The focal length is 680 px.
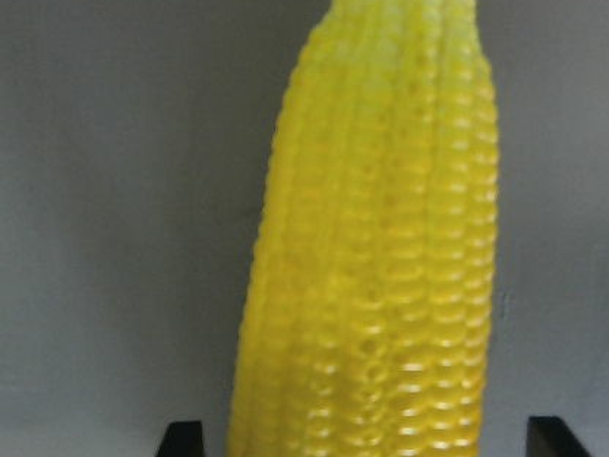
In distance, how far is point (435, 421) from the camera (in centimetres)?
11.8

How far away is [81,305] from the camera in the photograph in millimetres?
154

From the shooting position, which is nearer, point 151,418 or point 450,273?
point 450,273

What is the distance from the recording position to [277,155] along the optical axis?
124mm

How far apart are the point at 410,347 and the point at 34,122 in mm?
92

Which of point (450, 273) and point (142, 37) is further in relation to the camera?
point (142, 37)

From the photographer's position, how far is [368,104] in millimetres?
113

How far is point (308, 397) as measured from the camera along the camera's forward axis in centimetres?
11.7

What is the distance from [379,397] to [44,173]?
8.7cm

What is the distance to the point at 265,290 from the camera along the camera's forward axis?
0.123 meters

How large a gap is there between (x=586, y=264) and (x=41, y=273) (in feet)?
0.408

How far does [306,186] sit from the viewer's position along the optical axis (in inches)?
4.62

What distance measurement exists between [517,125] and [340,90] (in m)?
0.054

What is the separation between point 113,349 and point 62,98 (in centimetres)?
5.7

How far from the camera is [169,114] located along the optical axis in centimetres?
14.6

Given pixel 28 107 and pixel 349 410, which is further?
pixel 28 107

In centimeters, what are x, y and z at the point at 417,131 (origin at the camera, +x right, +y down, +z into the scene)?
(1.9, -1.6, 11.2)

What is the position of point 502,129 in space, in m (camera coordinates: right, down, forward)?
(0.044, -0.022, 0.150)

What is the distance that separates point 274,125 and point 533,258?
0.067 m

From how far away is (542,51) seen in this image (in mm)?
146

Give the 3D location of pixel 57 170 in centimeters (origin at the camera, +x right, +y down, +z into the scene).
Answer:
(-5.4, -1.3, 14.8)
